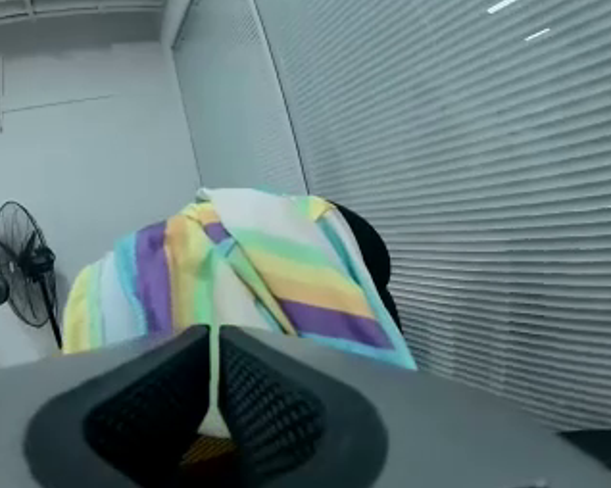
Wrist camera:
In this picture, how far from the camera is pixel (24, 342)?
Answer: It's 138.6 cm away.
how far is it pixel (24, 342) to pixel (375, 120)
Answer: My estimate is 236.5 cm.
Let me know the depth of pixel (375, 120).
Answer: 72.0 cm, roughly.
